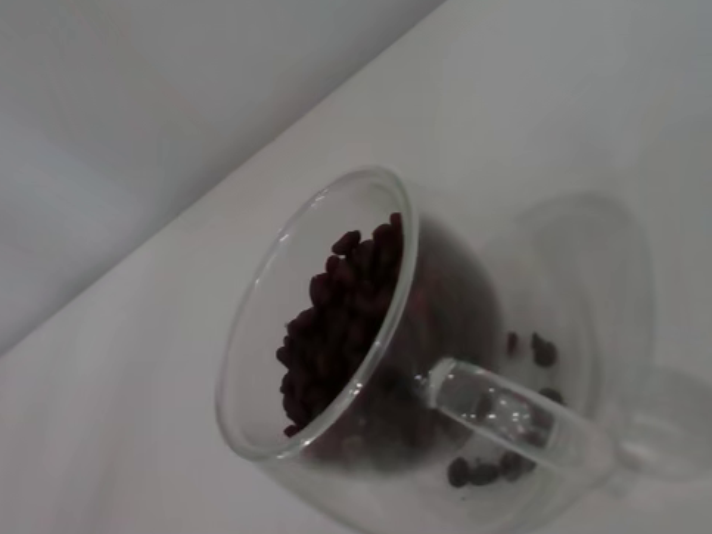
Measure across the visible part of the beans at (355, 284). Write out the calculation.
True size ≈ 6.6 cm
Edges: (286, 415), (394, 213)
Size in pixels = √((394 - 286)² + (415 - 213)²) = 229 px
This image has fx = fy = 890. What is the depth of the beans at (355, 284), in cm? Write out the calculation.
Depth = focal length · true size / size in pixels = 890 · 6.6 / 229 = 25.7 cm
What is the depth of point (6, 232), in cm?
66.6
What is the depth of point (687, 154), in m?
0.262
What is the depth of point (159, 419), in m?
0.483
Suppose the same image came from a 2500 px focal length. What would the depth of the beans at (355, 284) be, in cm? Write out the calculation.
Depth = focal length · true size / size in pixels = 2500 · 6.6 / 229 = 72.1 cm
